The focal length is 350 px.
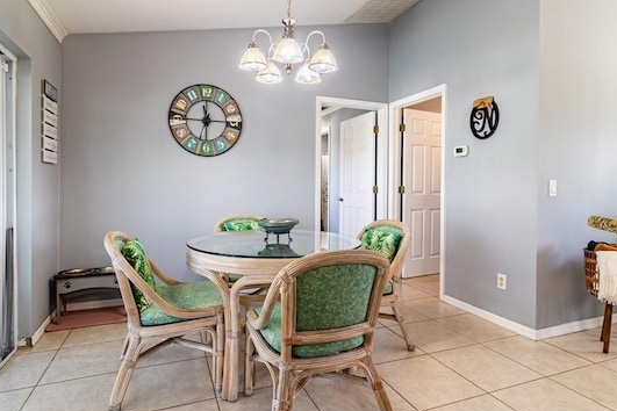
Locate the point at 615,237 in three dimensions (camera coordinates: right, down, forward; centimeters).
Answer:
(255, 26, 307)

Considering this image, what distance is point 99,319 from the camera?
278 centimetres

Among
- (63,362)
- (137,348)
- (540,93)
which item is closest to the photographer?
(137,348)

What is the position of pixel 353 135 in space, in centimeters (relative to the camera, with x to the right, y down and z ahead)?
(59, -95, 466)

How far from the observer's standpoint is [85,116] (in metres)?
2.98

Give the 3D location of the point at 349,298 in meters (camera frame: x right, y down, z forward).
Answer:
(0.16, 0.37, 1.42)

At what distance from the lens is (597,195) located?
2.87 metres

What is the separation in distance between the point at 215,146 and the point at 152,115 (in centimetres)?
65

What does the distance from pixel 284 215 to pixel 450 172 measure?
5.50ft

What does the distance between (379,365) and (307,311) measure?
1132mm

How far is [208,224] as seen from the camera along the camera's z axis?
133 inches

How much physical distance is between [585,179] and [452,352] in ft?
5.61

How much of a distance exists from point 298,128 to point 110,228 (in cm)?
207

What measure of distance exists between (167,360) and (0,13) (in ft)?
7.40

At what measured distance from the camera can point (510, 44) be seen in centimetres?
274

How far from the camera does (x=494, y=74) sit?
2872 millimetres

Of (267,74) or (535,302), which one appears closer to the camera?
(267,74)

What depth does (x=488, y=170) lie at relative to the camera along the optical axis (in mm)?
2963

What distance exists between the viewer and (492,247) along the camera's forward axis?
2978 mm

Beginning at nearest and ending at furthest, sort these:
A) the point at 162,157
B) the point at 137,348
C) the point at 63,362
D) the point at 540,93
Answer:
the point at 137,348 → the point at 63,362 → the point at 540,93 → the point at 162,157

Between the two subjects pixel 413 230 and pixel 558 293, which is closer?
pixel 558 293

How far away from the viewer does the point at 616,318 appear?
122 inches

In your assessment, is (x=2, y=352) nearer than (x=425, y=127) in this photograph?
Yes
